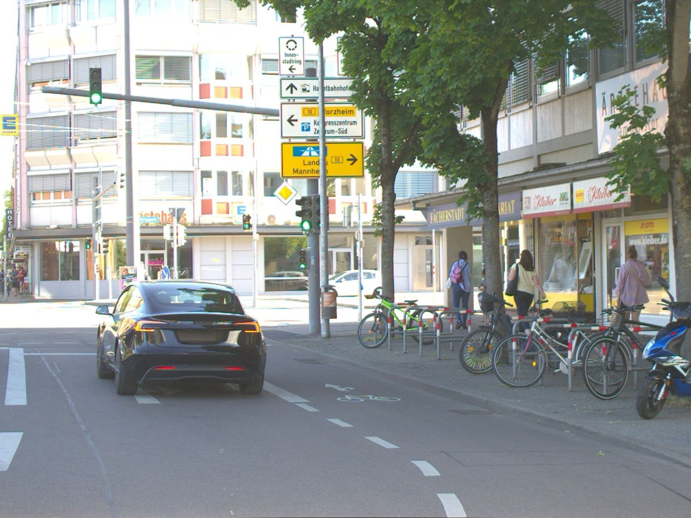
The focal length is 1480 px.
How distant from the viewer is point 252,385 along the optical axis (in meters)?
17.7

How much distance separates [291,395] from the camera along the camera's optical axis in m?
18.9

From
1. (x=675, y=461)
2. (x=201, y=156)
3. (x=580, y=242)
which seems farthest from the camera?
(x=201, y=156)

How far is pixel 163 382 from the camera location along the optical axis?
17210 millimetres

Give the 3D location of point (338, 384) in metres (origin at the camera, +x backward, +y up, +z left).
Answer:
(-20.54, -1.74, 0.09)

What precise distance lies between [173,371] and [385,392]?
3.30 metres

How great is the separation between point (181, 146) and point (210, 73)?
4.19 meters

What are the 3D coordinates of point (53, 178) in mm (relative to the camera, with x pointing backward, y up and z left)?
(-78670, 4249, 15509)

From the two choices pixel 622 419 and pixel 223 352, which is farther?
pixel 223 352

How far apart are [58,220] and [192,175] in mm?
7799

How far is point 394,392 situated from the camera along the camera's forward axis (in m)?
19.4

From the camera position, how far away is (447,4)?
598 inches

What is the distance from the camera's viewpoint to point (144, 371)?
17.3m

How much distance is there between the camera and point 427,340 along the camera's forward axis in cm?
2881

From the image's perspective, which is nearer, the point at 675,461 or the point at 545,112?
the point at 675,461

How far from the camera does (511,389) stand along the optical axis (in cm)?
1876

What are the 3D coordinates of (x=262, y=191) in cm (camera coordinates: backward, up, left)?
(-7868, 354, 443)

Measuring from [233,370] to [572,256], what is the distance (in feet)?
54.8

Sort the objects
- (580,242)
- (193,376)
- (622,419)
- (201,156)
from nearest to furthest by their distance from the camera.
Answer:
(622,419), (193,376), (580,242), (201,156)

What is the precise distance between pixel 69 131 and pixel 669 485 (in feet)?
231

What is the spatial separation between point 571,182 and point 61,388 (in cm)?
1178

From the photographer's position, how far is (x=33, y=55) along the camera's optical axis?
260 feet
